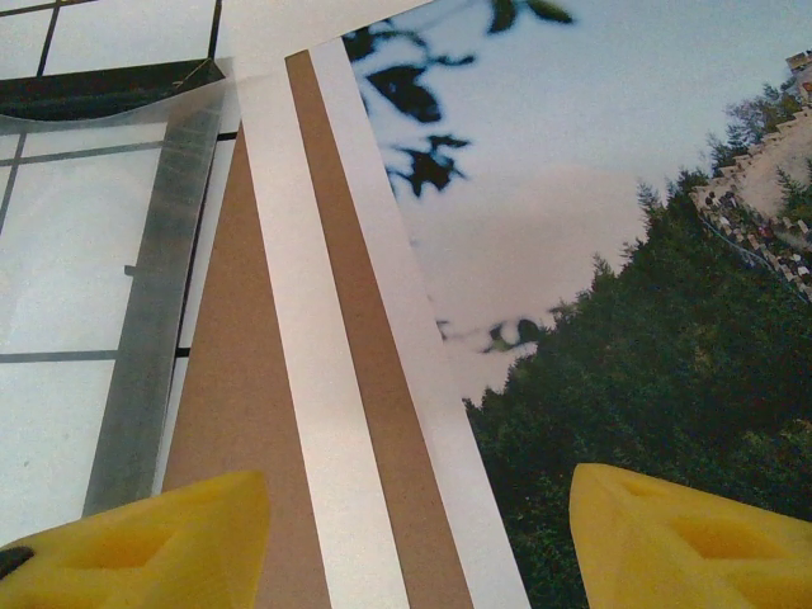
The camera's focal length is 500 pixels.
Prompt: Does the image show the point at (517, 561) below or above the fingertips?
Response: In the image, the point at (517, 561) is below the fingertips.

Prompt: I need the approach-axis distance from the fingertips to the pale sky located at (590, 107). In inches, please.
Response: That'd be 5.6 inches.

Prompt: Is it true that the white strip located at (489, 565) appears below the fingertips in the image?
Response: Yes.

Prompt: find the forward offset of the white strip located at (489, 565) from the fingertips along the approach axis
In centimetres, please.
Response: Still 3.6 centimetres.

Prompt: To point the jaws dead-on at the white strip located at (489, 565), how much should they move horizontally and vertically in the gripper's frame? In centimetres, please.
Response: You'd move 2.4 centimetres right and 6.8 centimetres down.

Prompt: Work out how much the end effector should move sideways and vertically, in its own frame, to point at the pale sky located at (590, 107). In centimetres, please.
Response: It's 7.0 centimetres right and 5.6 centimetres up.

